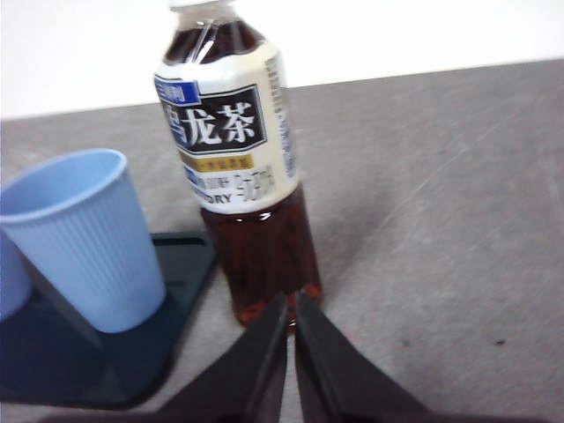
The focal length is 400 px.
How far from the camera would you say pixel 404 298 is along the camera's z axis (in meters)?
0.269

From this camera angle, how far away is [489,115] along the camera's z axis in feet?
1.596

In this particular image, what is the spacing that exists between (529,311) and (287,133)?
7.28 inches

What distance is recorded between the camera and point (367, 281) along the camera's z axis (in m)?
0.287

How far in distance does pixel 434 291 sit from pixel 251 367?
0.721ft

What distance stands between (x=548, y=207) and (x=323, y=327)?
30.9 cm

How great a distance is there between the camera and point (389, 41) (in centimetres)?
64.0

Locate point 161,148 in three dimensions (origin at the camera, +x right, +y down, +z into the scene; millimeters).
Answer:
(-175, -85, 546)

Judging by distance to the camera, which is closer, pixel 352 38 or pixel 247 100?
pixel 247 100

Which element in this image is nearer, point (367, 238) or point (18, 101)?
point (367, 238)

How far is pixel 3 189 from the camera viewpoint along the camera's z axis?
247 millimetres

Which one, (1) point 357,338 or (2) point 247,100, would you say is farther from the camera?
(1) point 357,338

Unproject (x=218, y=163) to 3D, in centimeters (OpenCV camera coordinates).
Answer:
(-3.4, -2.3, 19.2)

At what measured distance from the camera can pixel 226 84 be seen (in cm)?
17.3

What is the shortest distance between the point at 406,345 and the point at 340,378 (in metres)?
0.181

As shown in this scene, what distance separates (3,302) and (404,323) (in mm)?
294

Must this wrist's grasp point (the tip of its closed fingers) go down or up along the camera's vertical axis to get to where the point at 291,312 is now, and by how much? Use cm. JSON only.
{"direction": "down", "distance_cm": 3.4}

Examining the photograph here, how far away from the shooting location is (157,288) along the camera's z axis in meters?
0.284

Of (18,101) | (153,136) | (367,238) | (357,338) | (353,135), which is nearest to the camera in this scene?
(357,338)

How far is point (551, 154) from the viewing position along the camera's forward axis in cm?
39.2

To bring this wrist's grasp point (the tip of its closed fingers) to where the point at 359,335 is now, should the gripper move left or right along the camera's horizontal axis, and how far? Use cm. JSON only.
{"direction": "right", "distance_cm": 4.3}

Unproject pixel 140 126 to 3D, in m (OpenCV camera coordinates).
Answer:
(-0.234, -0.132, 0.628)

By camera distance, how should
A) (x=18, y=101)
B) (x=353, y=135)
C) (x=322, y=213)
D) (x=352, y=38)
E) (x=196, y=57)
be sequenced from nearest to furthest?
(x=196, y=57) → (x=322, y=213) → (x=353, y=135) → (x=352, y=38) → (x=18, y=101)

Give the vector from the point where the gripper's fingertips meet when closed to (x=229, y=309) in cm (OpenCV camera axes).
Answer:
(-4.3, 4.1, 16.0)

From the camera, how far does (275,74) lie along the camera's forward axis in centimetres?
18.5

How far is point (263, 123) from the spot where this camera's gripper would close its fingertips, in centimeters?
9.6

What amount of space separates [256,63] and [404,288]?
18.2 centimetres
